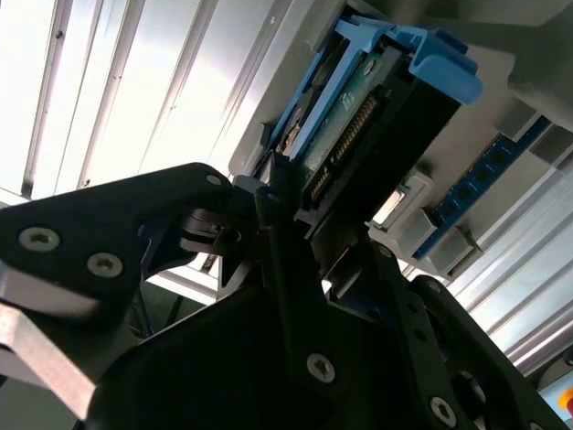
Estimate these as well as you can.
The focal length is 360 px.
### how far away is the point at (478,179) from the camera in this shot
Depth: 25.7 centimetres.

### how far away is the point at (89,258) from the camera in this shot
Depth: 6.7 centimetres.

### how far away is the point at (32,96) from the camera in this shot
Depth: 25.5 centimetres.

